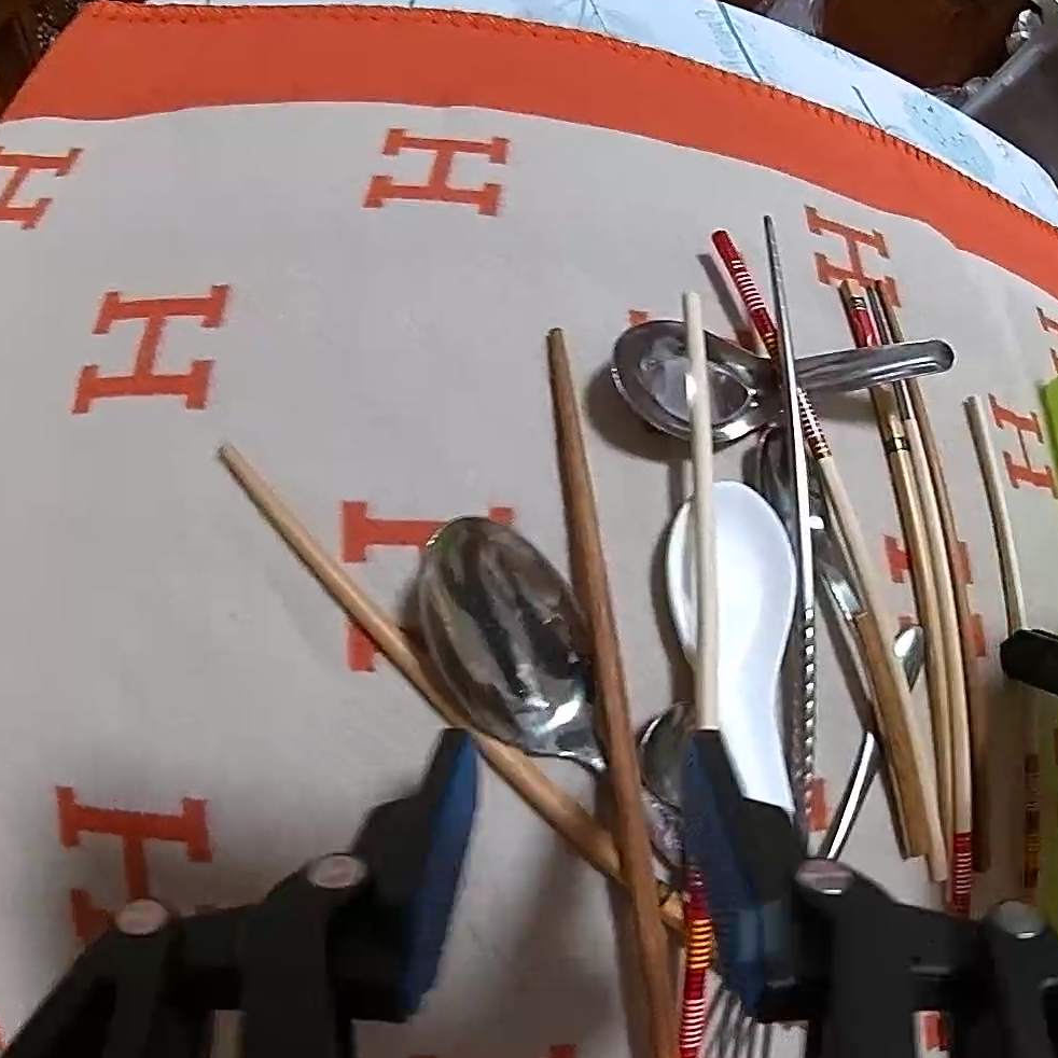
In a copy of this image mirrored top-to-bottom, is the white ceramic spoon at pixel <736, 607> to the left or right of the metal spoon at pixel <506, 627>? Right.
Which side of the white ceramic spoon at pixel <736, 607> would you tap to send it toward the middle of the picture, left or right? Right.
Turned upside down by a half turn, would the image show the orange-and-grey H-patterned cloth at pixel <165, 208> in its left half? No.
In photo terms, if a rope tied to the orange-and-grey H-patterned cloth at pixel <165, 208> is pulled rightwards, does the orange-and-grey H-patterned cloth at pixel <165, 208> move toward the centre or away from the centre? Toward the centre.
